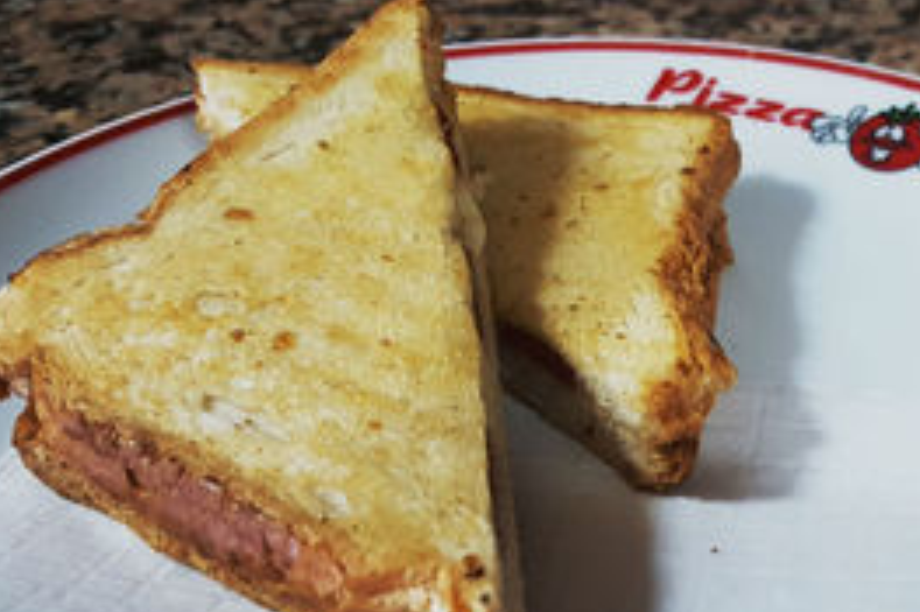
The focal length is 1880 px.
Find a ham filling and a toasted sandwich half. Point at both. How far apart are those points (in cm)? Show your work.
Ham filling: pixel (187, 505), depth ≈ 32.7 cm
Toasted sandwich half: pixel (295, 379), depth ≈ 33.3 cm
Difference in the image plane ≈ 2.8 cm
Depth difference = 33.3 − 32.7 = 0.6 cm
Distance = √(difference in the image plane² + depth difference²) = √(2.8² + 0.6²) = 2.9 cm
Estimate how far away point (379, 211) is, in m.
0.37
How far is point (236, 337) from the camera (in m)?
0.34
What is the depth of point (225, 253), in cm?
35.7
